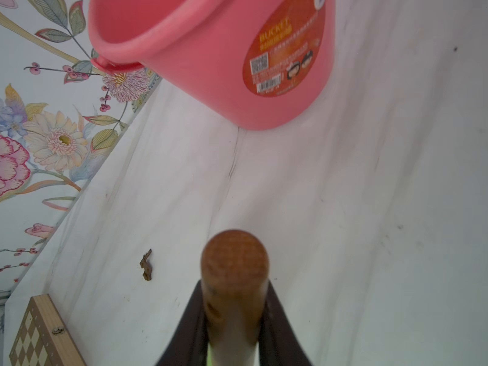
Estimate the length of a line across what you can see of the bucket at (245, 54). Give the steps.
Actual span ~ 22.0 cm
Opposite edges: (94, 64), (332, 64)
Apparent span = 332 - 94 = 238 px
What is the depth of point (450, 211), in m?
0.17
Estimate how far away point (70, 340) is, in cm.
38.2
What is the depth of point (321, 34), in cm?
16.9
